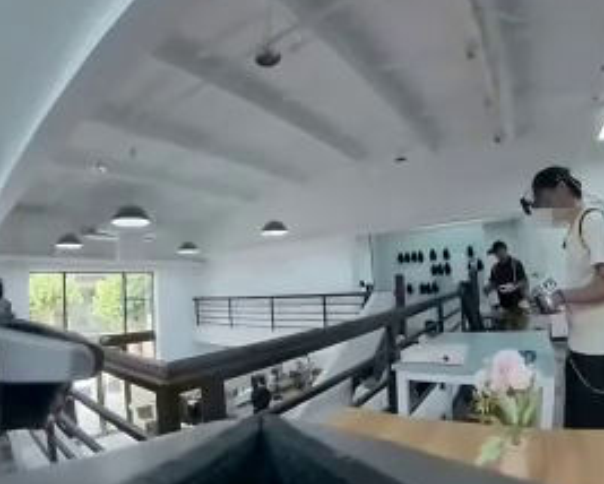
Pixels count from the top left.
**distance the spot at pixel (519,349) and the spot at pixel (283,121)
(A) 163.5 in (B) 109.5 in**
(A)

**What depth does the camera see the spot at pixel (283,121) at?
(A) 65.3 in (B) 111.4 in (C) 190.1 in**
(C)

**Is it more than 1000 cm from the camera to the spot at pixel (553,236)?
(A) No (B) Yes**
(A)

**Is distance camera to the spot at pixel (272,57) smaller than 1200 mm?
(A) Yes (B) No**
(B)

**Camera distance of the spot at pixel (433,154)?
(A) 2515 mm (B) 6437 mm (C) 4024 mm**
(B)

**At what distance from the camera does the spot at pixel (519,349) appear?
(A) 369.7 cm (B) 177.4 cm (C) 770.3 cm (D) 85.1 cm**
(B)

